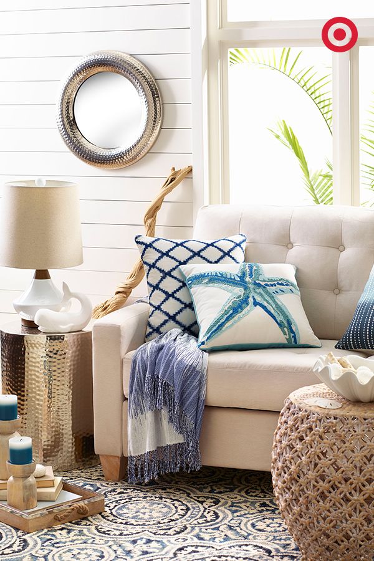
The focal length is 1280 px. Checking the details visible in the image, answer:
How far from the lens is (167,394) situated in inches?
175

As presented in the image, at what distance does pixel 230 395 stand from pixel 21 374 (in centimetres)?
96

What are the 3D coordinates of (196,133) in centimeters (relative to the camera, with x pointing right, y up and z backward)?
(4, 68, -589)

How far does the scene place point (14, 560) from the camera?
3.60 meters

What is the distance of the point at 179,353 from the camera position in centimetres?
447

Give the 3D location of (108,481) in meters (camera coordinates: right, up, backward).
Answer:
(-0.29, -0.74, -4.70)

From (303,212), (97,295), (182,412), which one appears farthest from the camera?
(97,295)

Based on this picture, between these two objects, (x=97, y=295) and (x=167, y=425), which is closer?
(x=167, y=425)

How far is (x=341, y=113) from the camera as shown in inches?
228

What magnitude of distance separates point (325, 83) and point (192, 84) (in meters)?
0.61

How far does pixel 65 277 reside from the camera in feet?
20.9

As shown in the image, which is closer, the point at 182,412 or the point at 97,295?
the point at 182,412

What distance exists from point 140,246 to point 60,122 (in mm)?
1385

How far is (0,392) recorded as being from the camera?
6.20m

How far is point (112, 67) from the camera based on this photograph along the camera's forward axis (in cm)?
599

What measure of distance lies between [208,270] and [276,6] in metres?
1.66

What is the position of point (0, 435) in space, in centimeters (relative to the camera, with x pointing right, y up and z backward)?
(-60, -50, -415)

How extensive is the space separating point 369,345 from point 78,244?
1343mm

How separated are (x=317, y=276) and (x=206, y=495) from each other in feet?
3.56

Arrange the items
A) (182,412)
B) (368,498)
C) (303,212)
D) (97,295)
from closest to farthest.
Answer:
(368,498)
(182,412)
(303,212)
(97,295)

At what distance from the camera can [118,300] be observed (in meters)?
5.81

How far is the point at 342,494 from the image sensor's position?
3.22 metres
